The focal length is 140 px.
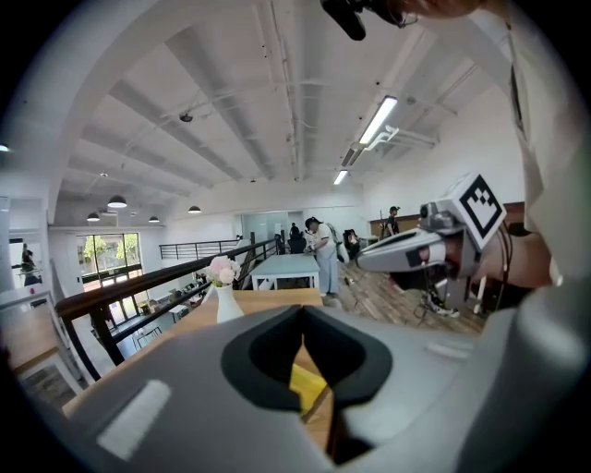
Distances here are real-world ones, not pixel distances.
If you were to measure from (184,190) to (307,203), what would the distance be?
19.086 feet

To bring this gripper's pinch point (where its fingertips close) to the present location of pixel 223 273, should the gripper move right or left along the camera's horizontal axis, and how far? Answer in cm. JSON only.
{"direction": "left", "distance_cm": 23.6}

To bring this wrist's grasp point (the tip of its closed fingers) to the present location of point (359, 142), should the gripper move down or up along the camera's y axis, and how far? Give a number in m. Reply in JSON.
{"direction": "up", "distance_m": 1.940}

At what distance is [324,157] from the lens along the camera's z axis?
4.122 m

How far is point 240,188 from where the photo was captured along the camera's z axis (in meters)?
5.753

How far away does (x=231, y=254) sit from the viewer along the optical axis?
59.99 inches

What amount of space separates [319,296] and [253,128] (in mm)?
3735

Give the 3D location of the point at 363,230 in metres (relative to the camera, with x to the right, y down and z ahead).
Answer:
(2.793, -0.243, 5.760)

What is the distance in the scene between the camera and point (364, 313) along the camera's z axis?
171.2 cm

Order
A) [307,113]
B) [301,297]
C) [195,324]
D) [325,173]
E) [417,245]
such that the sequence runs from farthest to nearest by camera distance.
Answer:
[325,173]
[307,113]
[301,297]
[195,324]
[417,245]

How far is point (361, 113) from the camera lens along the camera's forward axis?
2.119m

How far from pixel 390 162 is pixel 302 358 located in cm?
506.4

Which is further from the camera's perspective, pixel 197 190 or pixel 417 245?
pixel 197 190

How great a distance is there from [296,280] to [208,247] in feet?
16.509

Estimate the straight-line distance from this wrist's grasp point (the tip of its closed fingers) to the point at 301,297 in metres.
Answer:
0.849

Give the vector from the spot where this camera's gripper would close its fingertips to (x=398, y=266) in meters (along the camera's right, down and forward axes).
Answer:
(0.118, -0.015, 0.044)

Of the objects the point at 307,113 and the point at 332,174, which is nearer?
the point at 307,113

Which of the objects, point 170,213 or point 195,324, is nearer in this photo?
point 195,324

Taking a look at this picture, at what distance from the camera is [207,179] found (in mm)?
5315

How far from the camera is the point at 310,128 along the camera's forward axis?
2.792 meters

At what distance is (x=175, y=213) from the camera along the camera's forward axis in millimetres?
5711

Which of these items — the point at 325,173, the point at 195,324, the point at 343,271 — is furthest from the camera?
the point at 325,173

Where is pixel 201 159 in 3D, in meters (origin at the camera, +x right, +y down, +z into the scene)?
(-3.229, -2.548, 3.727)

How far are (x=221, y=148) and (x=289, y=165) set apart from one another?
2.404m

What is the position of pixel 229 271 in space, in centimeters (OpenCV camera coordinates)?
(-21.4, 10.8, 39.5)

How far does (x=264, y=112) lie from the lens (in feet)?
7.444

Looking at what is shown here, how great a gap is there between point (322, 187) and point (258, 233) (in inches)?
134.03
